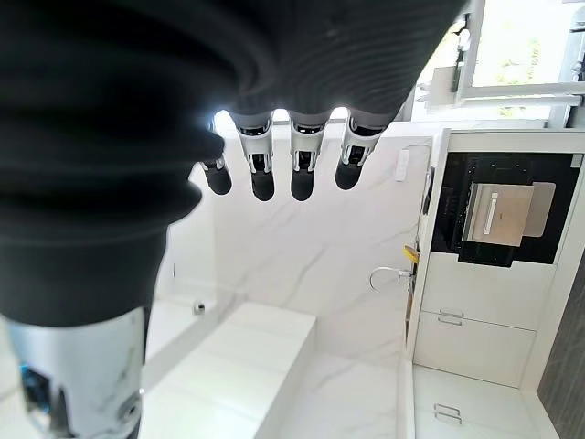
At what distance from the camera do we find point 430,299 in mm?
1846

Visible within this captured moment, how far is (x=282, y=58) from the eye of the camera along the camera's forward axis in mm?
59

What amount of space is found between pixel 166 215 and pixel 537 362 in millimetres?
2403

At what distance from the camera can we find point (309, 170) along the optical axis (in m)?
0.18

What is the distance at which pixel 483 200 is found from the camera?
141.4 centimetres

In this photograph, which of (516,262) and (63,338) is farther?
(516,262)

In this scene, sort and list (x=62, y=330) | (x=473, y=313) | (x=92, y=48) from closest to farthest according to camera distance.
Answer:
(x=92, y=48), (x=62, y=330), (x=473, y=313)

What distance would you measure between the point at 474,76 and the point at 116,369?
79.57 inches

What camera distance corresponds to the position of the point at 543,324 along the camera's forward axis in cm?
163.9

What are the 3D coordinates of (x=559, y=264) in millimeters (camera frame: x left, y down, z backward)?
(-1507, 145, -1521)

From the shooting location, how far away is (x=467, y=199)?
5.083ft

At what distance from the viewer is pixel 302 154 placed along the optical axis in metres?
0.16

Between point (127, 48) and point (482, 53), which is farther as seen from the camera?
point (482, 53)

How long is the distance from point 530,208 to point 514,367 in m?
1.03

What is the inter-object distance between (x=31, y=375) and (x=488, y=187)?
1.72 meters

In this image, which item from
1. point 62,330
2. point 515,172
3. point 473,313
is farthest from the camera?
point 473,313

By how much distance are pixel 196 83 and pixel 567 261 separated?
2127mm

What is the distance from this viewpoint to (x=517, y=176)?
139.5cm

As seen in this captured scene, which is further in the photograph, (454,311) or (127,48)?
(454,311)

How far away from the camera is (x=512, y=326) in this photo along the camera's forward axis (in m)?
1.71

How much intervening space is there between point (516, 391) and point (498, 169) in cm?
132.4

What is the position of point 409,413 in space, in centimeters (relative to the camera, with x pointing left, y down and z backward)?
(-68.3, 91.6, -150.3)

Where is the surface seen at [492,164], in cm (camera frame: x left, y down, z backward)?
(-106.2, -36.1, -142.0)
